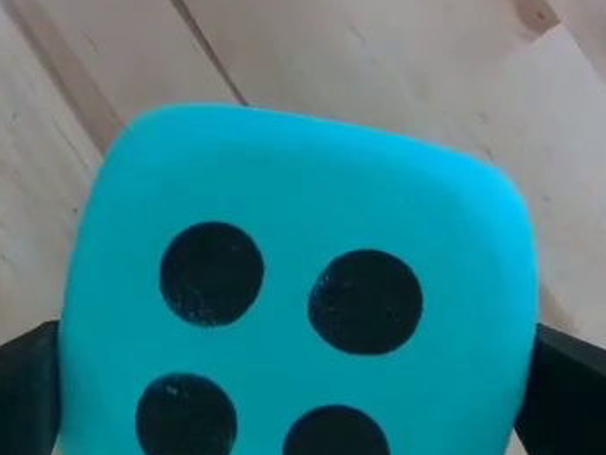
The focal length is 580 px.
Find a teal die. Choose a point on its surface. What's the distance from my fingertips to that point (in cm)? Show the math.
Where the fingertips would meet: at (299, 352), depth ~ 10.9 cm
Teal die: at (303, 304), depth ~ 8.9 cm
Ahead = object depth - fingertip depth = 8.9 - 10.9 = -2.0 cm
Right of the fingertips ~ -0.1 cm
Down from the fingertips ~ -1.1 cm
Total distance = sqrt(ahead**2 + right**2 + down**2) = sqrt((-2.0)**2 + (-0.1)**2 + (-1.1)**2) = 2.3 cm
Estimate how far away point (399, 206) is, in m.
0.086
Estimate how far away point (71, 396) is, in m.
0.095
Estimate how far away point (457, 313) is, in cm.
8.6
